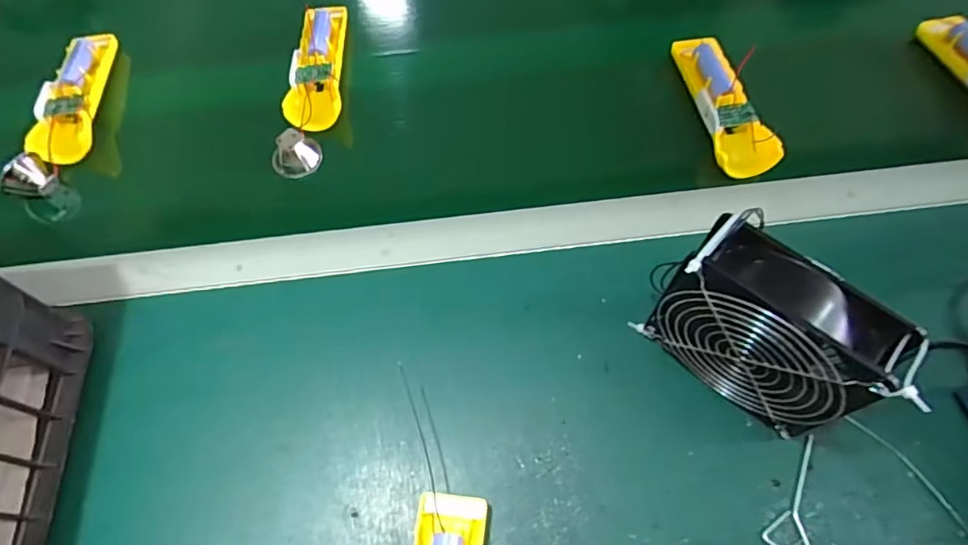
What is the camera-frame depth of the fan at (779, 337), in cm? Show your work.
Edges: (703, 242), (931, 411)
Real span across the view: about 17.6 cm
Span in the image = sqrt((931 - 703)^2 + (411 - 242)^2) = 284 px
Focal length: about 550 px
Distance = focal length * real span / span in the image = 550 * 17.6 / 284 = 34.1 cm
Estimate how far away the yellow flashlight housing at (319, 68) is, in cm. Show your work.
Edges: (318, 7), (310, 132)
Real span across the view: about 12.4 cm
Span in the image = sqrt((318 - 310)^2 + (132 - 7)^2) = 125 px
Distance = focal length * real span / span in the image = 550 * 12.4 / 125 = 54.6 cm
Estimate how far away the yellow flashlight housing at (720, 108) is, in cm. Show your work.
Edges: (676, 40), (762, 174)
Real span across the view: about 14.5 cm
Span in the image = sqrt((762 - 676)^2 + (174 - 40)^2) = 159 px
Distance = focal length * real span / span in the image = 550 * 14.5 / 159 = 50.2 cm
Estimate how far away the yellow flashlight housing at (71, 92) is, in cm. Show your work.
Edges: (91, 35), (52, 164)
Real span across the view: about 13.1 cm
Span in the image = sqrt((91 - 52)^2 + (164 - 35)^2) = 135 px
Distance = focal length * real span / span in the image = 550 * 13.1 / 135 = 53.4 cm
